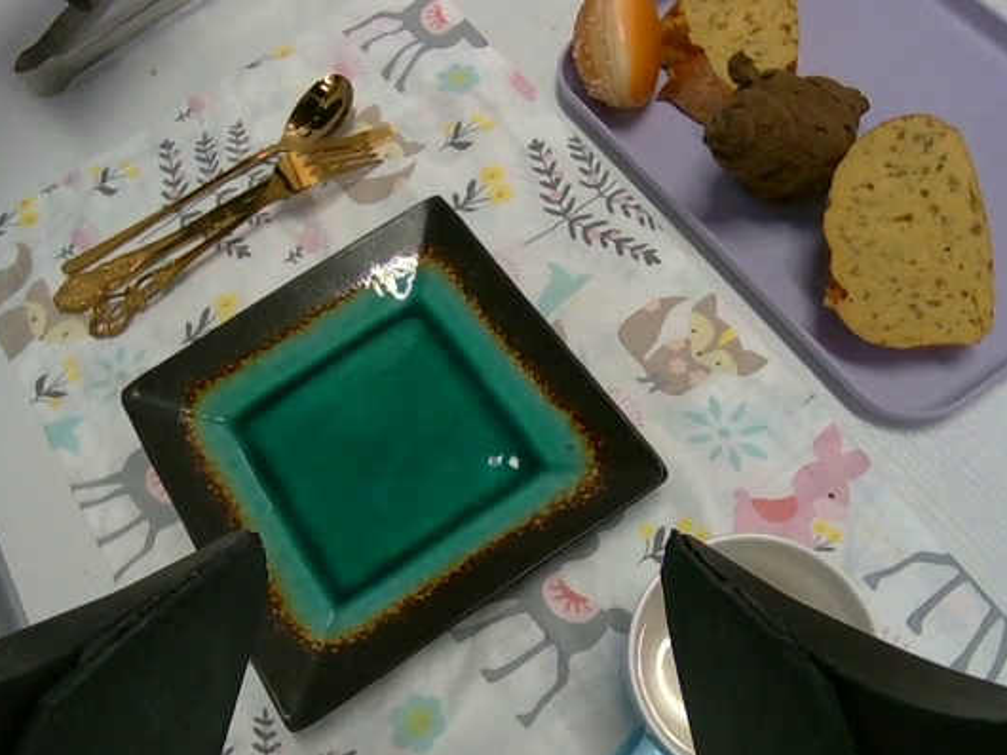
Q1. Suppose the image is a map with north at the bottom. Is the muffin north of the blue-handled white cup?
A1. no

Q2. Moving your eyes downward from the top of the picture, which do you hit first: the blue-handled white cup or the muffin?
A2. the muffin

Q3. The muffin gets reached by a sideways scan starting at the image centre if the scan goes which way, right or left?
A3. right

